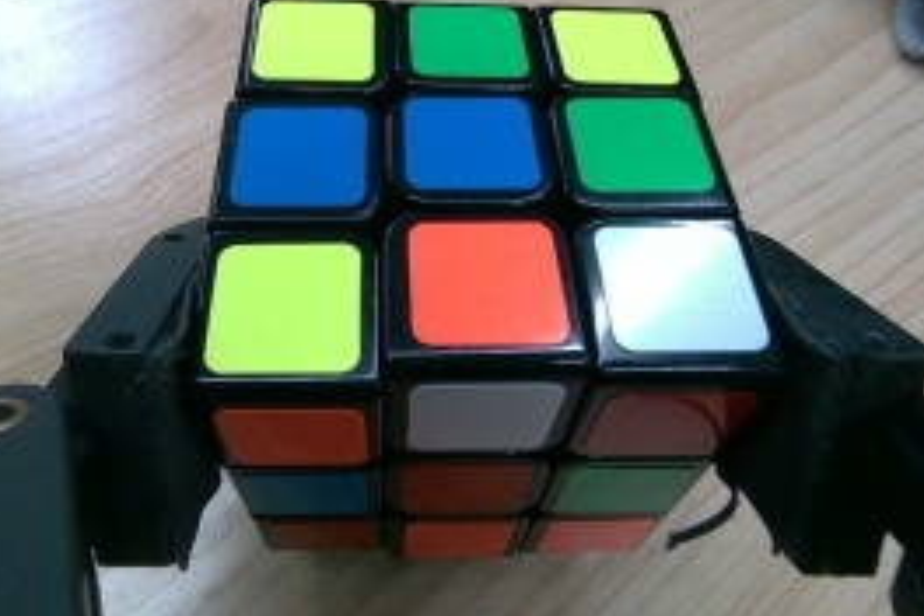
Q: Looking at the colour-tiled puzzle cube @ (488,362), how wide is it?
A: 5.3 centimeters
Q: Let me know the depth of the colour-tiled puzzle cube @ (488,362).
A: 6.8 centimeters
